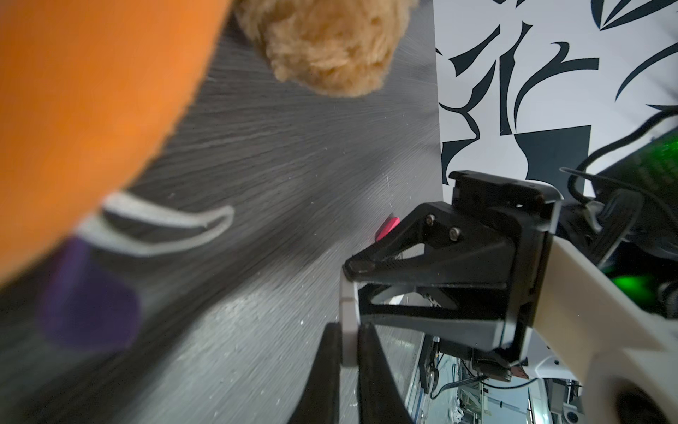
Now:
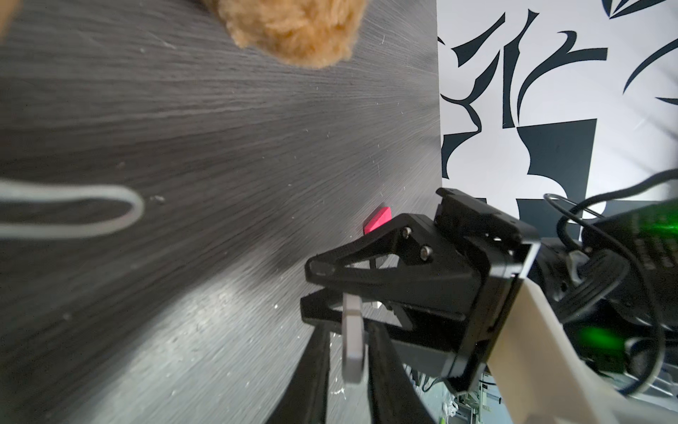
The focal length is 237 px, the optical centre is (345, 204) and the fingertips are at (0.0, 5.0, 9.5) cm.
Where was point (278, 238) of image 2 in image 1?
[303, 255]
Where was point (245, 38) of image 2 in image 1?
[286, 73]
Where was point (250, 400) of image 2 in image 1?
[281, 416]
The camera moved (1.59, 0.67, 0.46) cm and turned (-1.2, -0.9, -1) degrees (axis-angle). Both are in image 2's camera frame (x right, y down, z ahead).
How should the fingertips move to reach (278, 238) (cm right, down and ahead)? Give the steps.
Match in image 1: (303, 255)
Lens distortion: small
With the camera's turn undone = (303, 255) rotated by (1.2, 0.9, 1) degrees = (306, 249)
Shift in x = 306 − 278 = 28 px
Pixels from centre = 306 − 345 = -39 px
Depth = (focal length × move right − pixels from centre × move ahead) / shift = (237 × 1.59 − (-39) × 0.46) / 28 = (376.83 − (-17.94)) / 28 = 394.77 / 28 = 14.1 cm
Right of the camera = (x − centre x) × depth / focal length = (278 − 345) × 14.1 / 237 = -4.0 cm
Down from the camera = (y − centre y) × depth / focal length = (238 − 204) × 14.1 / 237 = 2.0 cm
Offset = (right, down, depth) − fingertips = (-4.0, 2.0, 14.1) − (0.0, 5.0, 9.5) = (-4.0, -3.0, 4.6) cm
Between the fingers? no
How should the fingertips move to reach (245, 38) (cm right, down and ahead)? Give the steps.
Match in image 1: (286, 73)
Lens distortion: small
With the camera's turn undone = (286, 73) rotated by (1.2, 0.9, 1) degrees = (292, 66)
Shift in x = 292 − 245 = 47 px
Pixels from centre = 292 − 345 = -53 px
Depth = (focal length × move right − pixels from centre × move ahead) / shift = (237 × 1.59 − (-53) × 0.46) / 47 = (376.83 − (-24.38)) / 47 = 401.21 / 47 = 8.5 cm
Right of the camera ≈ -3.6 cm
Down from the camera ≈ -5.6 cm
Offset = (right, down, depth) − fingertips = (-3.6, -5.6, 8.5) − (0.0, 5.0, 9.5) = (-3.6, -10.6, -1.0) cm
Between the fingers? no
